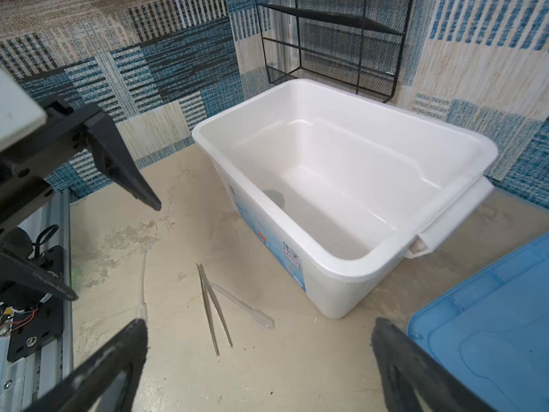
<question>Sweeping sideways from the photo's centre, which direction gets you to the blue lid before you hit the edge, left or right?</question>
<answer>right</answer>
<question>If this photo were cropped to just its right half, would most of the blue lid survive the crop?</question>
<answer>yes</answer>
